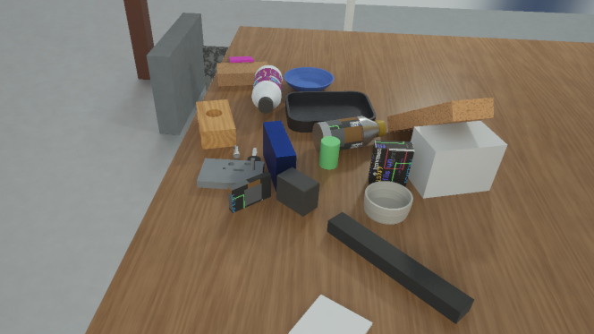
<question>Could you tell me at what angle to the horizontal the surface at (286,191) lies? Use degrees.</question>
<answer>90</answer>
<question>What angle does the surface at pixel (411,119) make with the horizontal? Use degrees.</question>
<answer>90</answer>
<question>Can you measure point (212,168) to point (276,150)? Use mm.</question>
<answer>122</answer>
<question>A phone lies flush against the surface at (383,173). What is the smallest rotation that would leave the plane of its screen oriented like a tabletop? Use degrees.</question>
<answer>90</answer>
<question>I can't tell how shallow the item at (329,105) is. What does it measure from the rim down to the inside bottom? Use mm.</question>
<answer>20</answer>
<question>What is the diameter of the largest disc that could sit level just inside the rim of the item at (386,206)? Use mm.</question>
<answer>64</answer>
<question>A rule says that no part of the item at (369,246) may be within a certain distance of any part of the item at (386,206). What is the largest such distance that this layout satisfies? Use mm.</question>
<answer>39</answer>
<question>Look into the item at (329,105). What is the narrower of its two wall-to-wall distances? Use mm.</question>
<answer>118</answer>
